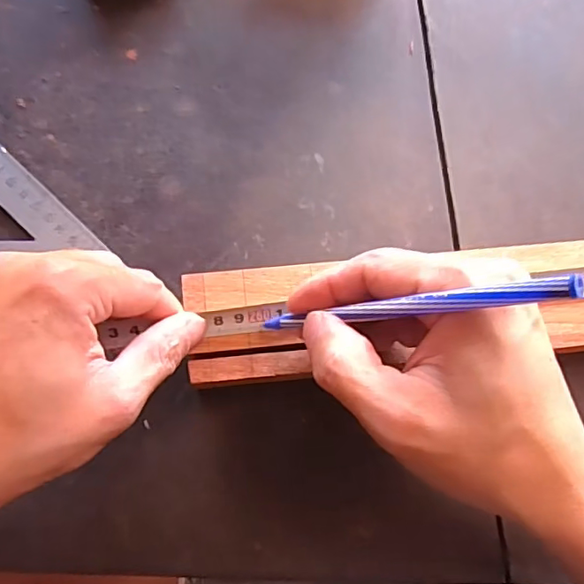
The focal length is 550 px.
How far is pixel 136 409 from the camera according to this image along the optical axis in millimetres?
217

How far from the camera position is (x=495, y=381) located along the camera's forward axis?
0.624 feet

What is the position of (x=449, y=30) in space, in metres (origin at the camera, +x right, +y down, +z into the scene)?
(0.102, -0.170, 0.379)

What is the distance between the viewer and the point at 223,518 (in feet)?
0.976

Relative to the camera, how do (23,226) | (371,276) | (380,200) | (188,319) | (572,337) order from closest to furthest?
(371,276) < (188,319) < (572,337) < (23,226) < (380,200)

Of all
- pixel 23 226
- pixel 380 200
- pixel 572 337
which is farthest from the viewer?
pixel 380 200

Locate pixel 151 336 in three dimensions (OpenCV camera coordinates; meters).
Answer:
(-0.061, 0.020, 0.236)

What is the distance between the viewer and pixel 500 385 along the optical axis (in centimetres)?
19.0

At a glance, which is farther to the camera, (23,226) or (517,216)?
(517,216)

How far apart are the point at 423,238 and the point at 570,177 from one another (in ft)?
0.342

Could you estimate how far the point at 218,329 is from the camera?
26.8 cm

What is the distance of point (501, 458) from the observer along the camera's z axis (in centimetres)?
19.0

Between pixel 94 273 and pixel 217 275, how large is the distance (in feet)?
0.240

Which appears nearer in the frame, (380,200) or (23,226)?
(23,226)

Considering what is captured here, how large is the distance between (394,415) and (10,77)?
312 mm

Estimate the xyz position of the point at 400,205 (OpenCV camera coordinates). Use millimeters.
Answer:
(67, -53, 352)

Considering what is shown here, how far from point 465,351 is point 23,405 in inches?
6.12

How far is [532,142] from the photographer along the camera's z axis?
0.367 metres

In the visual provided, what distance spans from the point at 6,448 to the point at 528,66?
37.5 cm

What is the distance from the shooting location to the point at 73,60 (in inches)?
13.84

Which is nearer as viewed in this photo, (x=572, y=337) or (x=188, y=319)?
(x=188, y=319)

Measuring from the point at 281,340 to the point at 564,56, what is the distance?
10.87 inches

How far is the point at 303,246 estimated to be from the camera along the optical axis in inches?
13.33
